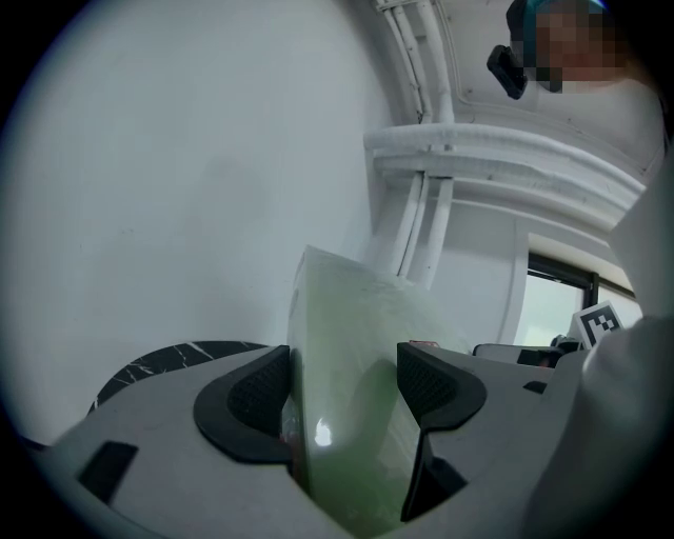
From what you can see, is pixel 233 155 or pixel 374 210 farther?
pixel 374 210

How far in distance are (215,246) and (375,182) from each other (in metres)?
1.11

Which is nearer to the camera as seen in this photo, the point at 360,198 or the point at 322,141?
the point at 322,141

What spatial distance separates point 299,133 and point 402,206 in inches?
37.22

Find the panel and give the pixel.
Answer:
[347,315]

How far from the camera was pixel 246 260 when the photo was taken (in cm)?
50.8

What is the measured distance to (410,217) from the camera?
90.3 centimetres

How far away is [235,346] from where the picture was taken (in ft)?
1.59

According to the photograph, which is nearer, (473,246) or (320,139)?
(320,139)

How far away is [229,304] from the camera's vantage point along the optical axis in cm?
48.2

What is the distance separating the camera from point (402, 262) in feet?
2.83

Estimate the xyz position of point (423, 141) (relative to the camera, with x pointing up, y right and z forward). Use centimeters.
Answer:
(71.8, 47.5, 68.9)

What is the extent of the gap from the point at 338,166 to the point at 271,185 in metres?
0.41

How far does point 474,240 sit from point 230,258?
1336mm

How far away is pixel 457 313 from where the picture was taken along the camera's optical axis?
83.6 cm

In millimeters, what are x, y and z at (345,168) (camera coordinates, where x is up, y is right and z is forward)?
(555, 37, 794)

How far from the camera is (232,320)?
1.641 ft

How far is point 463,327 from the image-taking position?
79.5 cm
